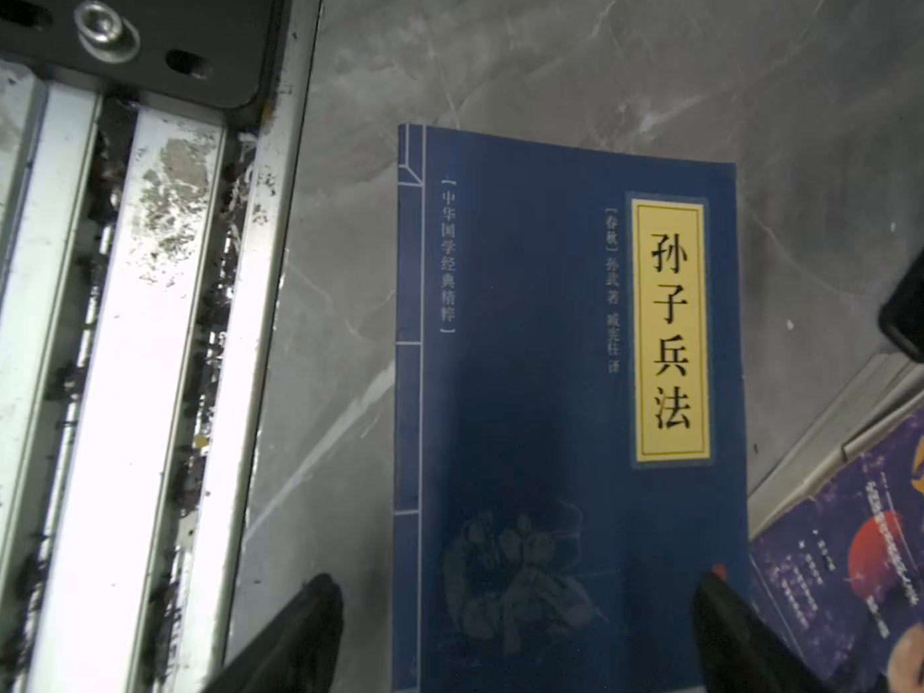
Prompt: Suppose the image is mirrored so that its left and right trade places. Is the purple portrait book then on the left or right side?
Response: left

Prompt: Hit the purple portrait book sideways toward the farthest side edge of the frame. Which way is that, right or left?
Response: left

